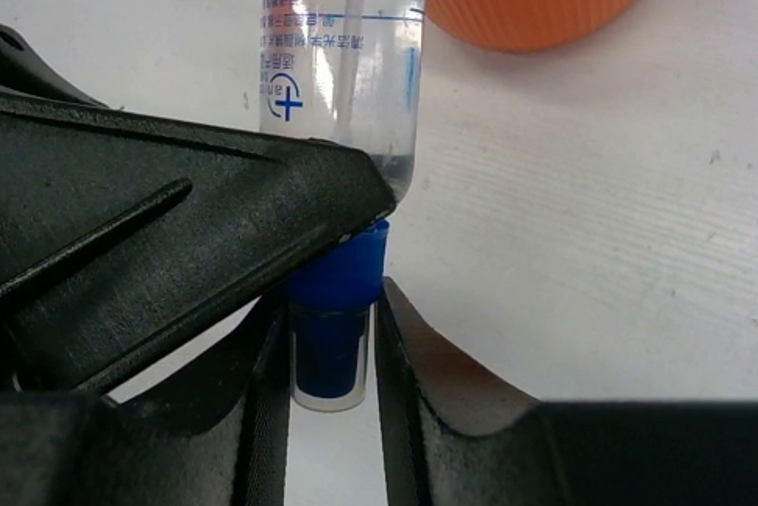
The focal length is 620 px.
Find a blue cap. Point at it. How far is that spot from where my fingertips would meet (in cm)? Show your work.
Where the fingertips would meet: at (334, 280), depth ~ 14.9 cm
Blue cap: at (332, 294), depth ~ 12.3 cm
Forward = object depth - fingertip depth = 12.3 - 14.9 = -2.6 cm
Right of the fingertips ~ 0.0 cm
Down from the fingertips ~ 0.0 cm
Distance = sqrt(forward**2 + right**2 + down**2) = sqrt((-2.6)**2 + 0.0**2 + 0.0**2) = 2.6 cm
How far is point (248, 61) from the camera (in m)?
0.422
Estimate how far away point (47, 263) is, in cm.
10.3
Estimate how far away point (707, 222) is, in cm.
28.8
